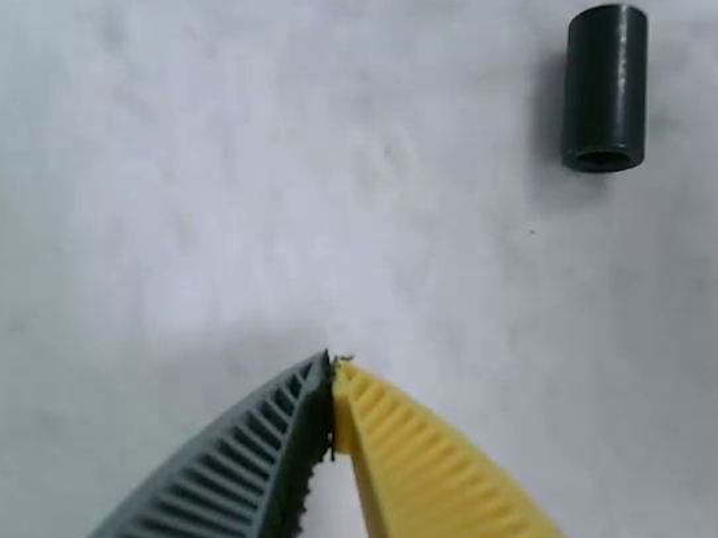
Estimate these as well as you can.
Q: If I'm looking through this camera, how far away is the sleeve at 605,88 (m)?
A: 0.131m
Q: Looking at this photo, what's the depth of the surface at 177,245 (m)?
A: 0.149m
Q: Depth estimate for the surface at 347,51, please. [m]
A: 0.153m
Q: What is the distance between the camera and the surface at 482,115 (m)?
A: 0.148m
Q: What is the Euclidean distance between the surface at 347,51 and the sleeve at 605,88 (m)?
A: 0.063m
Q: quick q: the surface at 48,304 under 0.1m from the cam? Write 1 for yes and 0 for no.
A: 0
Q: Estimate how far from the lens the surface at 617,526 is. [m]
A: 0.132m
